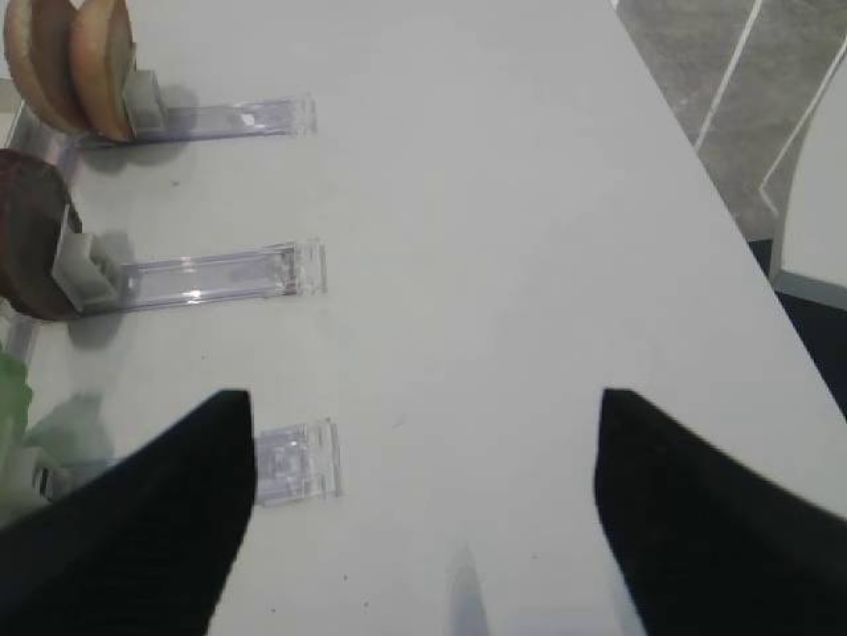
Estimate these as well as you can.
Question: From the wrist camera's point of view, how high or low is the slice seen at column 36, row 27 relative to the gripper's aim?
1) down 0.074 m 2) up 0.074 m
Answer: 2

Question: With 0.1 m more along my pointing direction, would I still be short of the slice seen at column 36, row 27?
1) Yes 2) No
Answer: 1

Question: How much do the fingers need to go left or right to get in line with the slice seen at column 36, row 27?
1) right 0.192 m 2) left 0.192 m
Answer: 2

